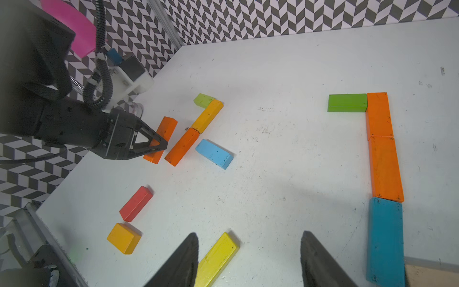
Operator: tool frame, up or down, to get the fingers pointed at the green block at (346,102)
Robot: It's up in the gripper's frame.
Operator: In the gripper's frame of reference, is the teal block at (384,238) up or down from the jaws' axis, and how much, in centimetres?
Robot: Move 7.5 centimetres down.
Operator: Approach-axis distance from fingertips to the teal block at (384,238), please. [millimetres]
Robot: The teal block at (384,238) is 58 millimetres ahead.
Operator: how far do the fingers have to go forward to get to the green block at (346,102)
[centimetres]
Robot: Approximately 22.5 centimetres.
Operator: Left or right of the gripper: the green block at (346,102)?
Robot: I'd say right.
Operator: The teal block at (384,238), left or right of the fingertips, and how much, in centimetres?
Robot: I'd say 15.7 centimetres right.
